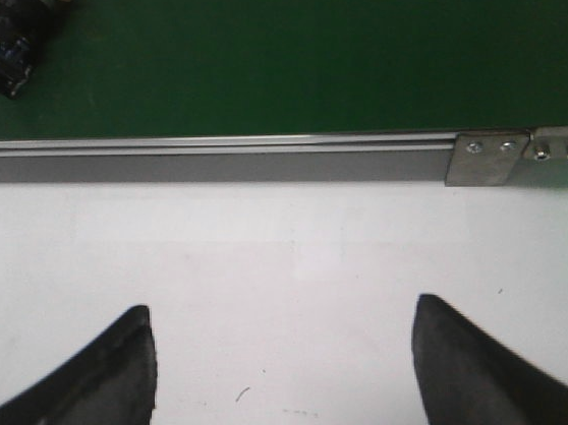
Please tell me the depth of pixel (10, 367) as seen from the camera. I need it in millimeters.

331 mm

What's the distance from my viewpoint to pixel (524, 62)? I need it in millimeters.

256 mm

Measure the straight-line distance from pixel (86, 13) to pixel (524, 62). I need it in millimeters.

258 mm

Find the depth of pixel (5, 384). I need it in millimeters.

328 mm

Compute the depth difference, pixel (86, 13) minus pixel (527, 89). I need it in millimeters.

63 mm

